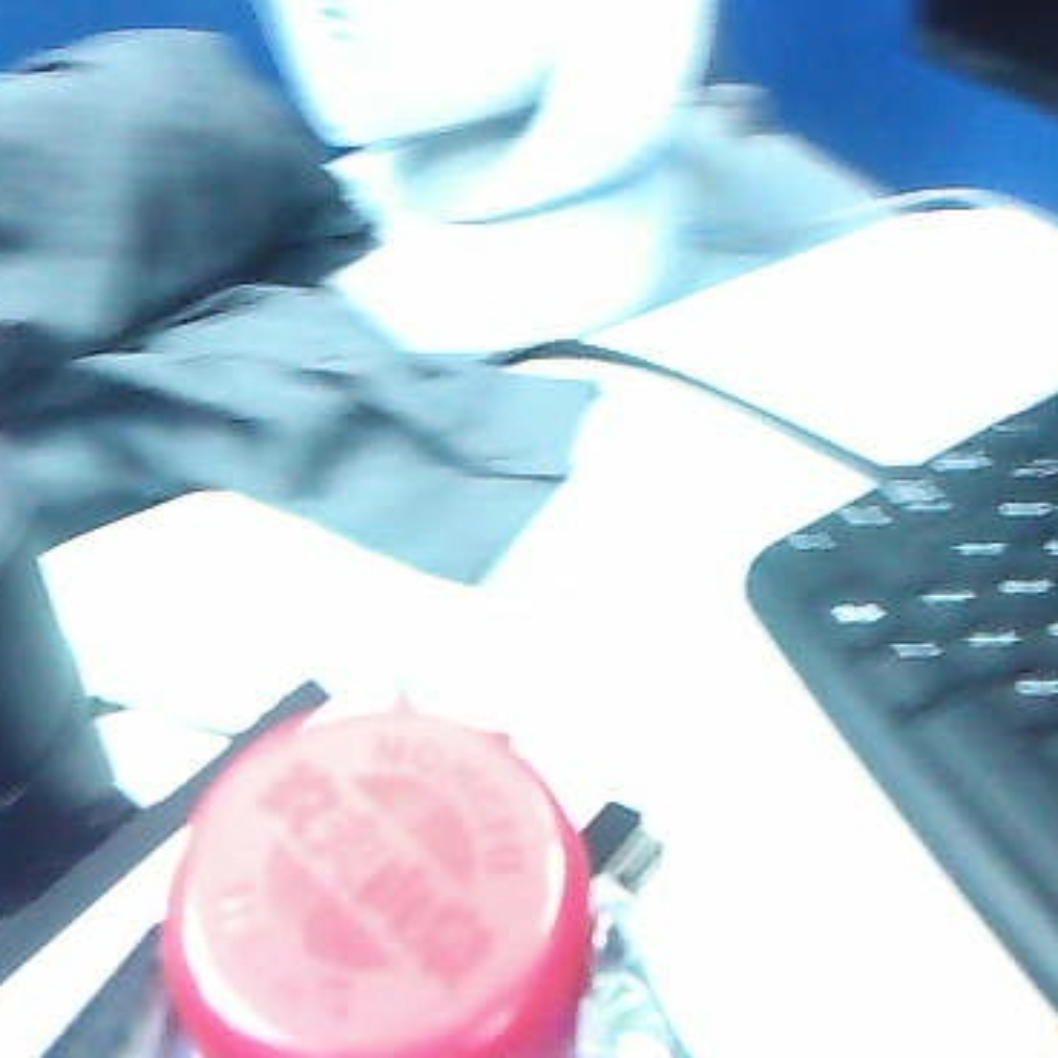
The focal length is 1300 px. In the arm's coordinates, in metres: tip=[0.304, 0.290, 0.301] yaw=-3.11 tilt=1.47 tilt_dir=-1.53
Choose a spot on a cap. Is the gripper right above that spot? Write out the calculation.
Cap: at (380, 895)
Spot straight below the gripper: (380, 941)
Gap right in the image ~ 0.000 m
Gap up in the image ~ 0.002 m
Image right, in the arm's axes = (cos(yaw), sin(yaw)) = (cos(-3.11), sin(-3.11)) = (-1.000, -0.032)
Image up, in the arm's axes = (-sin(yaw), cos(yaw)) = (0.032, -1.000)
Move = gap right * image right + gap up * image up = 0.000 * (-1.000, -0.032) + 0.002 * (0.032, -1.000) = (0.000, -0.002) m
Goal = tip + move = (0.304, 0.290) + (0.000, -0.002) = (0.304, 0.288) m
Length of the move = sqrt(0.000**2 + (-0.002)**2) = 0.002 m
Lined up (within 0.02 m)? 0.002 < 0.02, so yes
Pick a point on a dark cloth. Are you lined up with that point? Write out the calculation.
Dark cloth: at (56, 265)
Spot straight below the gripper: (380, 941)
Gap right in the image ~ -0.183 m
Gap up in the image ~ 0.369 m
Image right, in the arm's axes = (cos(yaw), sin(yaw)) = (cos(-3.11), sin(-3.11)) = (-1.000, -0.032)
Image up, in the arm's axes = (-sin(yaw), cos(yaw)) = (0.032, -1.000)
Move = gap right * image right + gap up * image up = -0.183 * (-1.000, -0.032) + 0.369 * (0.032, -1.000) = (0.195, -0.363) m
Goal = tip + move = (0.304, 0.290) + (0.195, -0.363) = (0.499, -0.073) m
Length of the move = sqrt(0.195**2 + (-0.363)**2) = 0.412 m
Lined up (within 0.02 m)? 0.412 >= 0.02, so no
